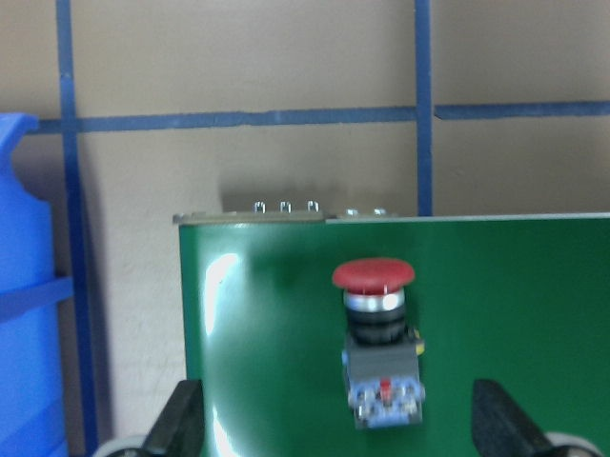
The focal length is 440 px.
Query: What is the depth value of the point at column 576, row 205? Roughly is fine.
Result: About 301 millimetres
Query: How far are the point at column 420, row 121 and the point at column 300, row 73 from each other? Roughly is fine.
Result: About 87 millimetres
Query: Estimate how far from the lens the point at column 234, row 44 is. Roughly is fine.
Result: About 297 millimetres
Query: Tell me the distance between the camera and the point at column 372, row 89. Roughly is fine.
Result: About 298 millimetres
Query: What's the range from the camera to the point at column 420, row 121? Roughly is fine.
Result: About 299 millimetres
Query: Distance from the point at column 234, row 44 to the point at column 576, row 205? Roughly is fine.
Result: About 256 millimetres
